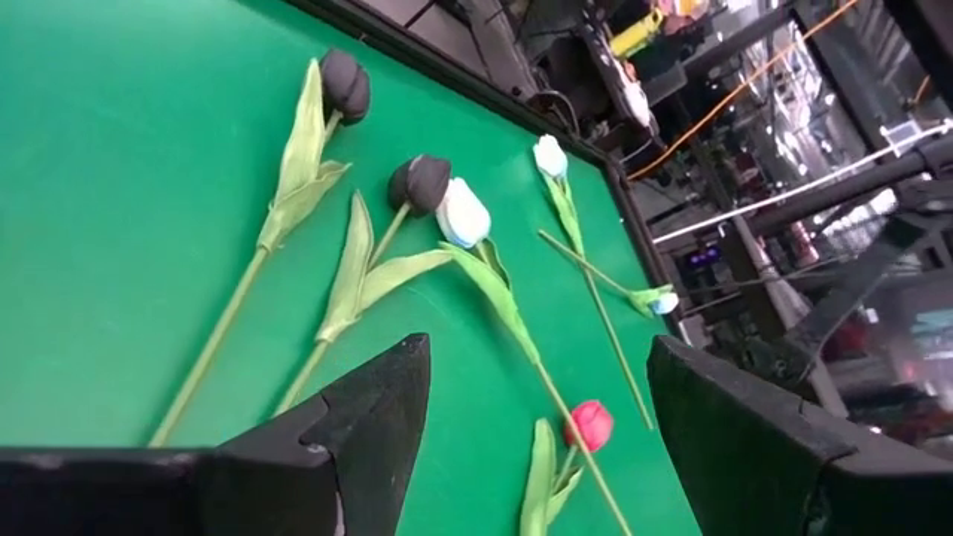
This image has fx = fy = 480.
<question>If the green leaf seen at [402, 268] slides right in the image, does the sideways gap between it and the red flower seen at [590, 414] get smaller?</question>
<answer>Yes</answer>
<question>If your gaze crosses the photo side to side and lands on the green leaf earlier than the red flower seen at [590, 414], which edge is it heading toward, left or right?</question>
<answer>Right</answer>
